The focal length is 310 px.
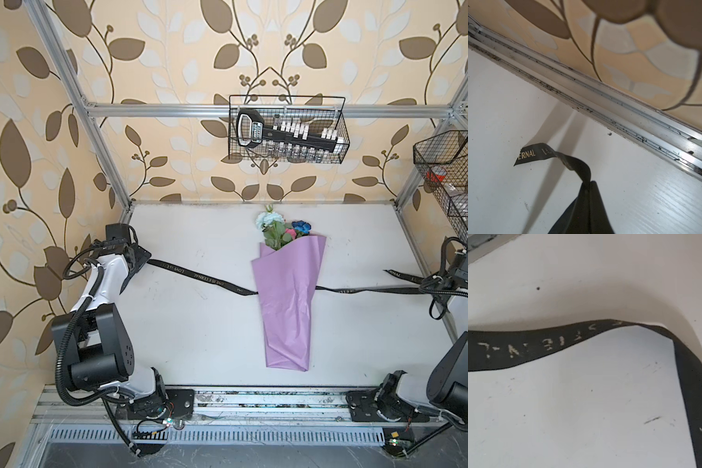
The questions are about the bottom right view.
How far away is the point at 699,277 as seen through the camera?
222 mm

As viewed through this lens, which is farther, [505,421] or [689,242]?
[689,242]

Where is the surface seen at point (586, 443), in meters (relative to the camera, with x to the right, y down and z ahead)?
(0.001, 0.057, 0.207)

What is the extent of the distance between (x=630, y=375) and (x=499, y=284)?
0.334ft

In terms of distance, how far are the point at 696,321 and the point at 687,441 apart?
0.264 feet

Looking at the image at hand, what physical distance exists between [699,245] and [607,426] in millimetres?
136

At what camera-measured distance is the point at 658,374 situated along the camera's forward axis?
0.711 ft

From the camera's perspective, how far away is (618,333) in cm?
21.0

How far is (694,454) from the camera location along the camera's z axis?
0.223m

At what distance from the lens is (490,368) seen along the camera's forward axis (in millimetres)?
193

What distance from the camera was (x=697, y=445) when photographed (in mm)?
223

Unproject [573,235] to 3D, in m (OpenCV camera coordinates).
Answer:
(-0.008, -0.071, 0.204)

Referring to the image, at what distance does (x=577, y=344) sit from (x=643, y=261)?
0.071 meters

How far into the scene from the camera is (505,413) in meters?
0.196

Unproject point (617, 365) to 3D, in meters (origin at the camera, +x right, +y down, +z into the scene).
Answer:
(0.022, 0.010, 0.210)

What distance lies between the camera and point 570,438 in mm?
204

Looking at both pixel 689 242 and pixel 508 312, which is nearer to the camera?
pixel 508 312

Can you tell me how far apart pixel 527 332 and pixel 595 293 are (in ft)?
0.166

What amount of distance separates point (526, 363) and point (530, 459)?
5.7 cm

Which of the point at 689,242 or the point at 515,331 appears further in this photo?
the point at 689,242

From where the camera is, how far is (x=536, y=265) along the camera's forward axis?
0.199 meters
